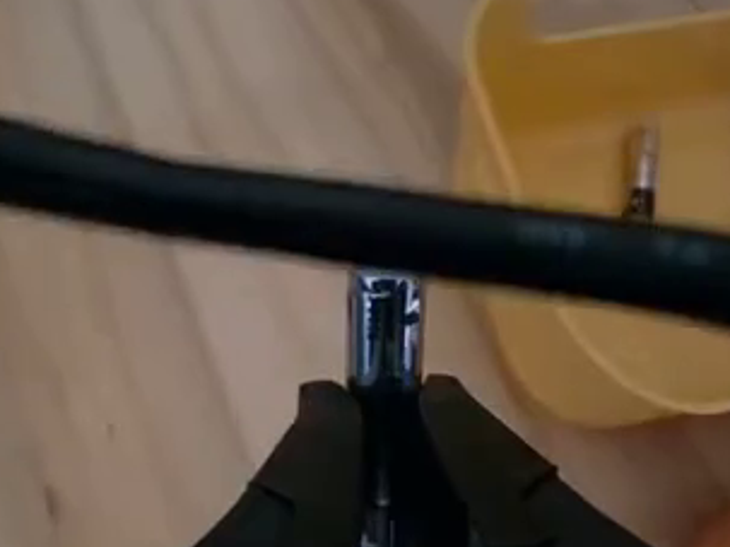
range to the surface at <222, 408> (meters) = 0.262
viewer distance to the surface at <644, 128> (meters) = 0.323
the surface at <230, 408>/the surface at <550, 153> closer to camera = surface at <230, 408>
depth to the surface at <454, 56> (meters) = 0.331
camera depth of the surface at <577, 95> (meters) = 0.319
